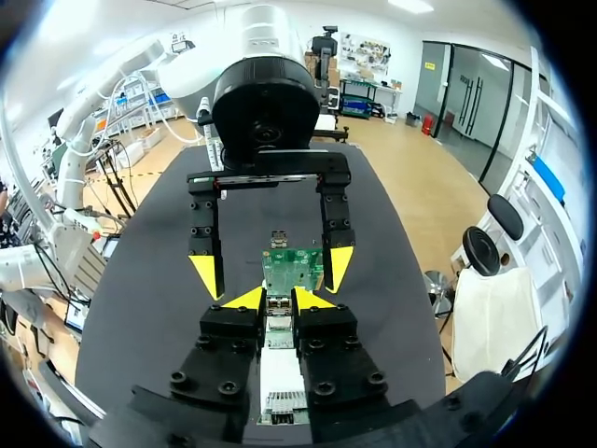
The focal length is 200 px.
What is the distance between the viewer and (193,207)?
14.6cm

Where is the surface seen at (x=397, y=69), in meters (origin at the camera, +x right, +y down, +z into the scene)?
(2.401, -3.192, 2.808)

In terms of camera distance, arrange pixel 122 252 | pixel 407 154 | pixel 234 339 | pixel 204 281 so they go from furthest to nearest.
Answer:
pixel 407 154 > pixel 122 252 > pixel 204 281 > pixel 234 339

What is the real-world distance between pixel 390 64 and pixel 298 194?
446.7 cm

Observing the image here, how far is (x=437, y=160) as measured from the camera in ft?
7.635

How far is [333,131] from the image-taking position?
2.128 meters

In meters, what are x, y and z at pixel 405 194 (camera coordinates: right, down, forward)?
(1.191, -0.232, 1.705)

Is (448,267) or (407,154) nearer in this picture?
(448,267)

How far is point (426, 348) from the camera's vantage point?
20.5 cm

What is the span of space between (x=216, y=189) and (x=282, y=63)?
0.366 ft

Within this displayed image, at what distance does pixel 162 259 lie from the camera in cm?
33.3

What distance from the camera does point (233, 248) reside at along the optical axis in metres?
0.358

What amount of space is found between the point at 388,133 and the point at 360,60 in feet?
5.518

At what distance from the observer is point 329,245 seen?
147 millimetres

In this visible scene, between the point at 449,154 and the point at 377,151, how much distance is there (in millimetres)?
1841

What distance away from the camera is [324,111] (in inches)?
79.96

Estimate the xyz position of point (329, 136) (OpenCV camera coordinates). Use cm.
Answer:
(51.2, -95.5, 214.5)

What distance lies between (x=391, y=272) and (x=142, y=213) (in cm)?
60.0

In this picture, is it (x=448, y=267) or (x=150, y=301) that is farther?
(x=448, y=267)

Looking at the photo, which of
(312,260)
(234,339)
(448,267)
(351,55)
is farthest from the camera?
(351,55)

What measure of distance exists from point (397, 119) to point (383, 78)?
1.003 metres

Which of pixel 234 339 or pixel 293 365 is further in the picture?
pixel 293 365

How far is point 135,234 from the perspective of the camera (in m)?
0.375
